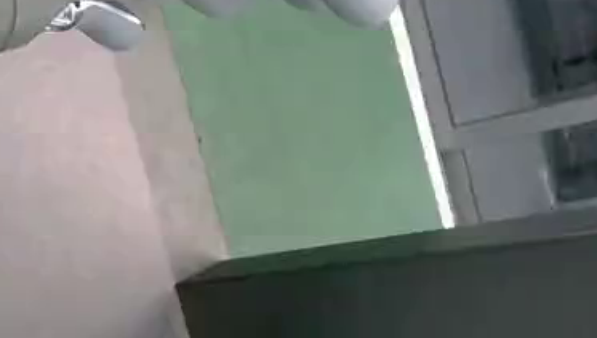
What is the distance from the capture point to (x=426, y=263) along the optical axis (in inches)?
9.55

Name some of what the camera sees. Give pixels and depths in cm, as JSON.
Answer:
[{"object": "black post", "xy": [564, 313], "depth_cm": 22.2}]

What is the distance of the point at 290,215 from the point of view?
41.2 centimetres

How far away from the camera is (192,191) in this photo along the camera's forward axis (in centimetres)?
32.6

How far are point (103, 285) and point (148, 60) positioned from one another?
0.349ft

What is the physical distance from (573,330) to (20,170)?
7.58 inches

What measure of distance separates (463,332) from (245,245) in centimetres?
14.8

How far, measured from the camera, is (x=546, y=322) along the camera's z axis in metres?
0.225

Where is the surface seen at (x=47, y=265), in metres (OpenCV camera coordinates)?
(-0.092, 0.035, 0.243)

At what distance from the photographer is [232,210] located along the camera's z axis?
354 millimetres

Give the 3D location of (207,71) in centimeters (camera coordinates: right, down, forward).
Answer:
(-4.8, -5.0, 35.2)

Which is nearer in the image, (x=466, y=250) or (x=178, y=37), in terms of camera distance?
(x=466, y=250)

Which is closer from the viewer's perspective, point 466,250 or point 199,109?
point 466,250

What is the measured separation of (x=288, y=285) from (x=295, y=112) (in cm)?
18.1

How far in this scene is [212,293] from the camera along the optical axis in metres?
0.292

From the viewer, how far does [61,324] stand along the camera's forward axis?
0.245 m

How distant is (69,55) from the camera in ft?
0.877
